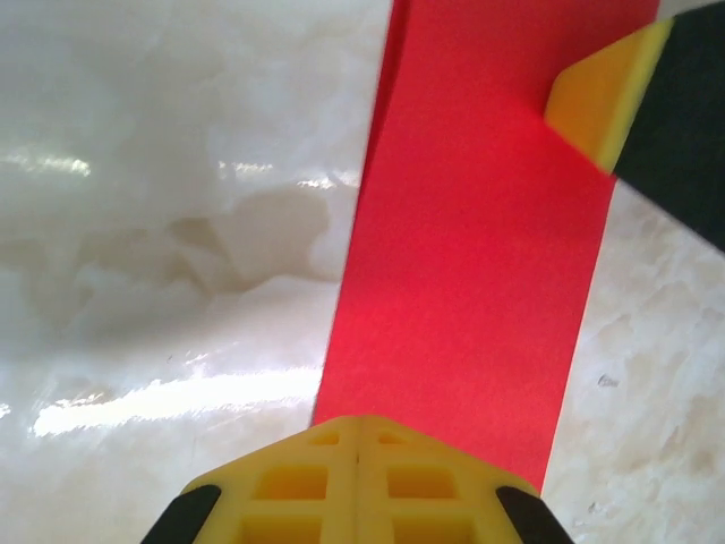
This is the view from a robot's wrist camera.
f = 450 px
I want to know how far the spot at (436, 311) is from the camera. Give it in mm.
142
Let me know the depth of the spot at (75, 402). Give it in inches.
4.2
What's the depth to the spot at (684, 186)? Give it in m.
0.089
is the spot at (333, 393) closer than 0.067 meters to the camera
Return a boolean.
false
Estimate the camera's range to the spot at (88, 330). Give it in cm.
10.4
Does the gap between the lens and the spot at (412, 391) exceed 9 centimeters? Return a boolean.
true
